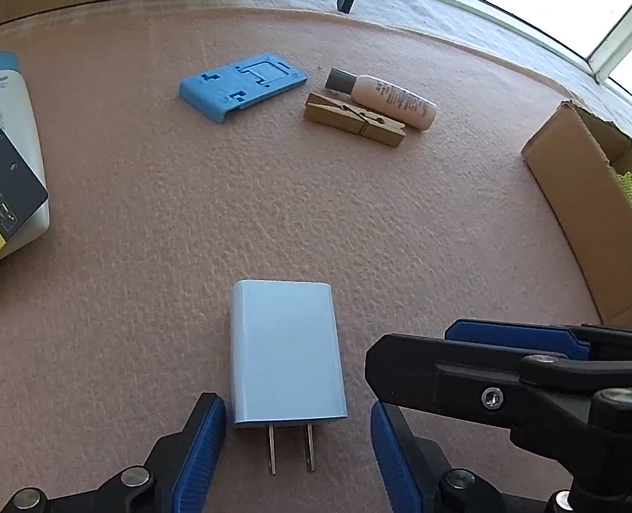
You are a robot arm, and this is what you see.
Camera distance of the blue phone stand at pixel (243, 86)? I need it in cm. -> 20.2
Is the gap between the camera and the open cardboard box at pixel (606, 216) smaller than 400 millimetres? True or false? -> True.
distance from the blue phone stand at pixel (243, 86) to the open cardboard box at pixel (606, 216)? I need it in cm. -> 24.7
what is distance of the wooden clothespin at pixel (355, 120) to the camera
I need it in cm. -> 20.8
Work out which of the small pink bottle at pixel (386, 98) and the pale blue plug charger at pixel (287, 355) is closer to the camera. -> pale blue plug charger
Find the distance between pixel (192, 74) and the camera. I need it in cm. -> 20.7
